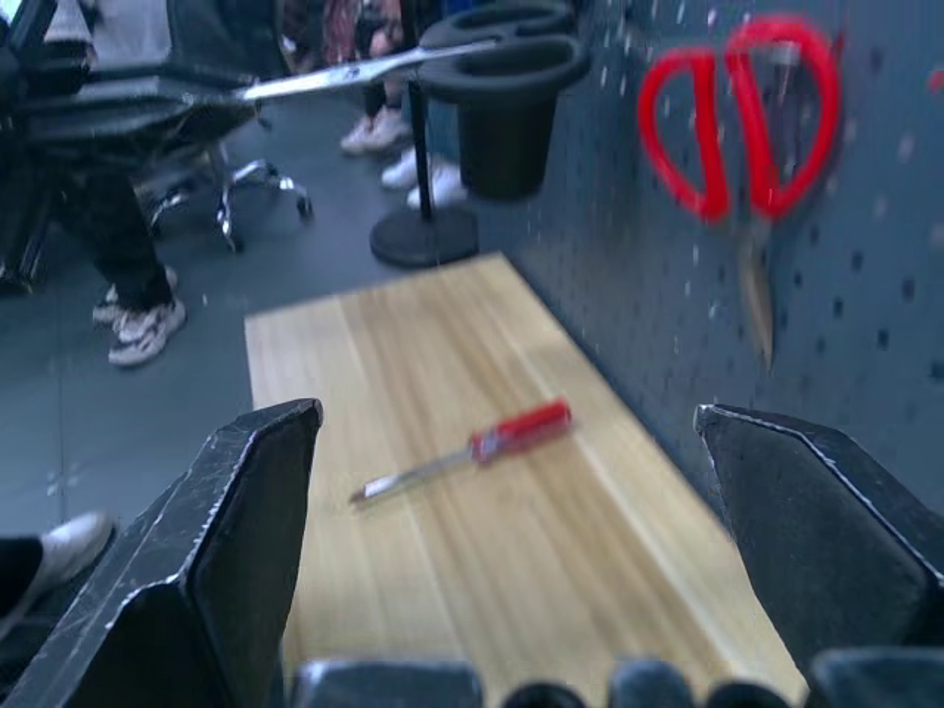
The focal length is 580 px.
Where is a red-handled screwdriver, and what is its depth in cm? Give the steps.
Position in the image: (516, 434)
Edge pixels: (351, 498), (570, 412)
Apparent span = √((570 − 351)² + (498 − 412)²) = 235 px
Real span ≈ 17.8 cm
Depth = focal length × real span / apparent span = 580 × 17.8 / 235 = 43.9 cm
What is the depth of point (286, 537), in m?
0.082
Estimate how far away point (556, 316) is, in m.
0.580
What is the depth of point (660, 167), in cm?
34.5
